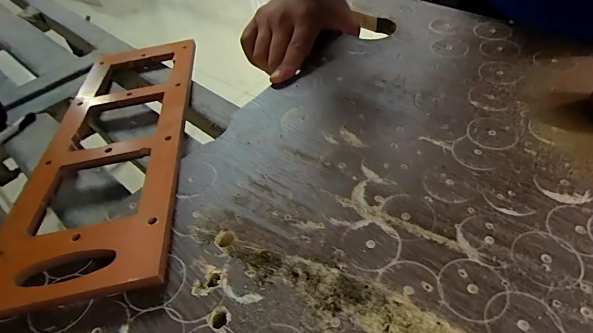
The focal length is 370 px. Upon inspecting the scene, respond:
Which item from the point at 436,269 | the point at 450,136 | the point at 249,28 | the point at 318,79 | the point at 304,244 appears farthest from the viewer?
the point at 249,28

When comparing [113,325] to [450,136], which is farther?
[450,136]

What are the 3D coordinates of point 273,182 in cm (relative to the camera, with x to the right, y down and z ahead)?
(-1.6, 1.1, 25.7)

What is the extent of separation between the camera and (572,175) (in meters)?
0.230

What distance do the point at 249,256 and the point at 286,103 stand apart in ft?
0.500

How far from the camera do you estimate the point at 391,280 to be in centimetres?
19.7

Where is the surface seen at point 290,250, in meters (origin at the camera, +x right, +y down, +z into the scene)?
(-0.003, 0.050, 0.217)

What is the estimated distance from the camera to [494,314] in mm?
178

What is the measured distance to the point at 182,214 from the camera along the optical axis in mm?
247

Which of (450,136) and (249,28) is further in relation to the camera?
(249,28)

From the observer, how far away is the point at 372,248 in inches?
8.36

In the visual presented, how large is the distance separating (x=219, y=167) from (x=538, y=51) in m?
0.301

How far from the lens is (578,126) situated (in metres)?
0.261

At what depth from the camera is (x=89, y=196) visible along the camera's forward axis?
0.295 m

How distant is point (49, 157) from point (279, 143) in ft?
0.585

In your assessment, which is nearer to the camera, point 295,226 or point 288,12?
point 295,226

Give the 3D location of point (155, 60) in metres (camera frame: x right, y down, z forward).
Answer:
(-0.156, -0.118, 0.424)

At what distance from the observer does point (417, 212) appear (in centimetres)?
22.6

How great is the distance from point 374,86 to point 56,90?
33.9 cm

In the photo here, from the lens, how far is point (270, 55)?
1.233ft

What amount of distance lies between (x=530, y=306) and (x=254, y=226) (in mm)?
157

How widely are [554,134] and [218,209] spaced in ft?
0.794

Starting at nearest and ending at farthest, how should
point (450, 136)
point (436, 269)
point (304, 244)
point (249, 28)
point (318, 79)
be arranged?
point (436, 269)
point (304, 244)
point (450, 136)
point (318, 79)
point (249, 28)
